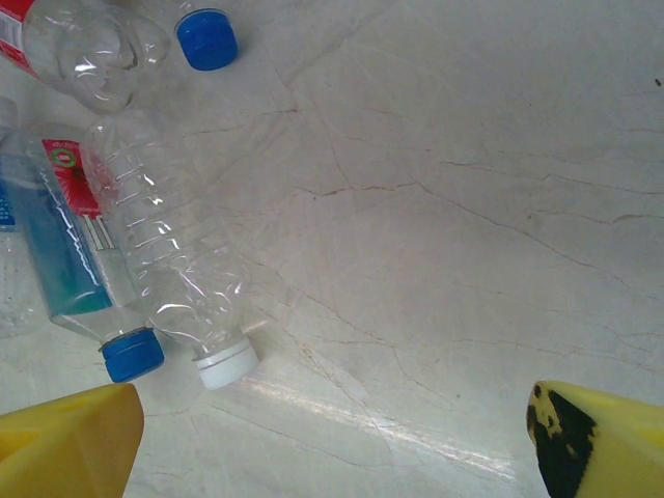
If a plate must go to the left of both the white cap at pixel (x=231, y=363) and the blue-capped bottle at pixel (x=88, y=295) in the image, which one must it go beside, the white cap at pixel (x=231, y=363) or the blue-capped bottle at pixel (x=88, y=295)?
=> the blue-capped bottle
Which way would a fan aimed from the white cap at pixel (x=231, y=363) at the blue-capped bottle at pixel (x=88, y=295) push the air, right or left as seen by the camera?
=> left
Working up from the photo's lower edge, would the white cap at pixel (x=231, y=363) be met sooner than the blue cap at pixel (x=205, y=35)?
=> yes
